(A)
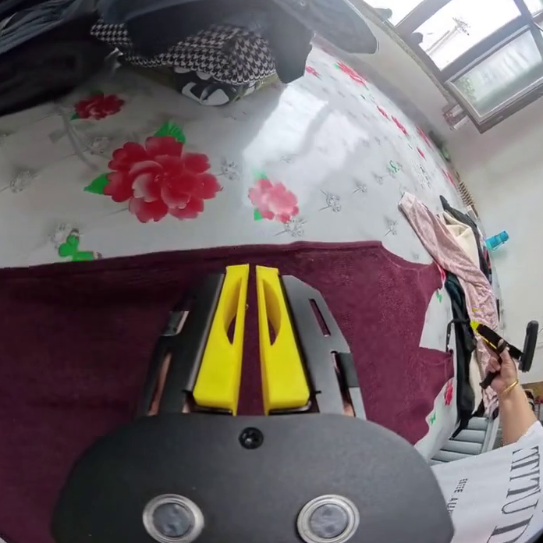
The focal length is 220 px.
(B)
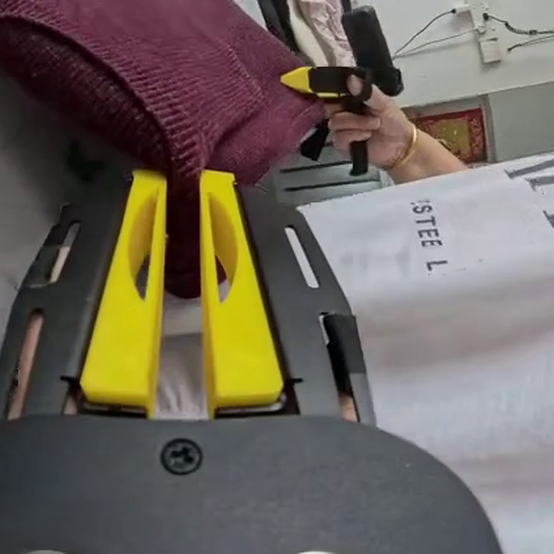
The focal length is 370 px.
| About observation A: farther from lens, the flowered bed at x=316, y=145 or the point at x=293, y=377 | the flowered bed at x=316, y=145 |
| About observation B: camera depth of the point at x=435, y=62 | 59.8 inches |
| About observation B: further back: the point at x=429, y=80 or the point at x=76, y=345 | the point at x=429, y=80 |
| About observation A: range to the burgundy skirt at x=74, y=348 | 5.7 inches |
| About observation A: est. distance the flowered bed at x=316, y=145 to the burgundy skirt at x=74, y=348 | 20.6 inches |
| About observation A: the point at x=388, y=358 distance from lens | 13.2 inches |
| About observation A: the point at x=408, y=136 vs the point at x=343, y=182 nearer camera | the point at x=343, y=182 |
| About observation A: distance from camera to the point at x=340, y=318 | 11.8 inches |
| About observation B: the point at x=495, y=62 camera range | 56.7 inches |
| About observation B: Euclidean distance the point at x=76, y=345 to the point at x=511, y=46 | 80.6 inches |
